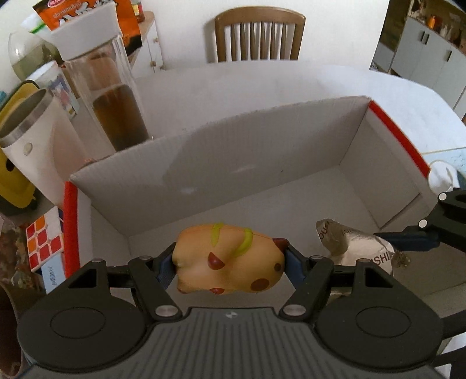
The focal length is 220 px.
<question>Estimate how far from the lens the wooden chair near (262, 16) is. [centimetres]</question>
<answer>70.0cm</answer>
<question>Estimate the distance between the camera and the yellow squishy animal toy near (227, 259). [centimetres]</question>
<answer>10.8cm</answer>
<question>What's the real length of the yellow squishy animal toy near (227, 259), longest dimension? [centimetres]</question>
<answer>6.2cm</answer>
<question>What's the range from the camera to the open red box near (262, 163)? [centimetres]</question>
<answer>19.7cm</answer>
